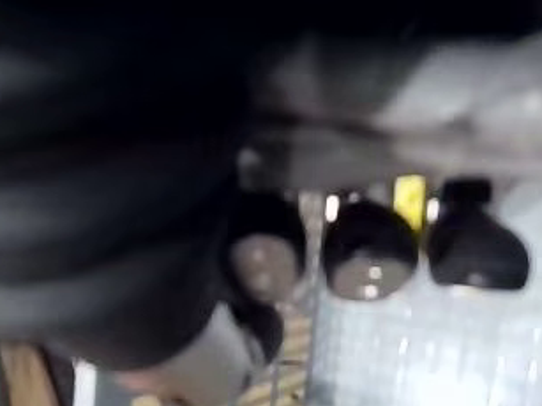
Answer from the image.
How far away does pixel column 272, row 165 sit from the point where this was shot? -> ~8 cm
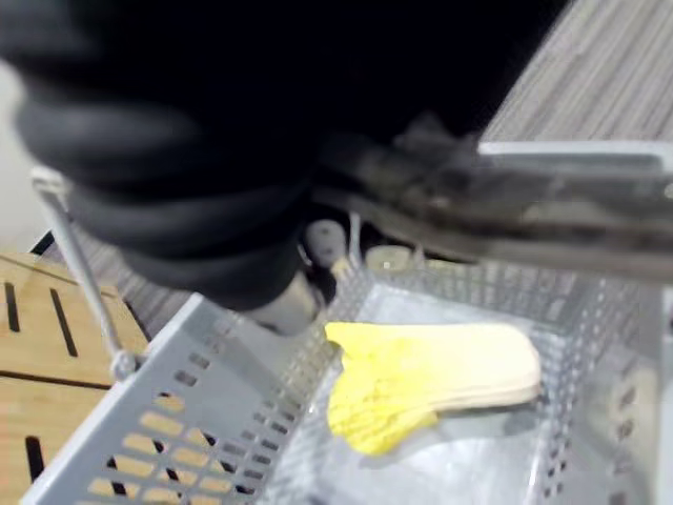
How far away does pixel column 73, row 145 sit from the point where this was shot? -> ~5 cm
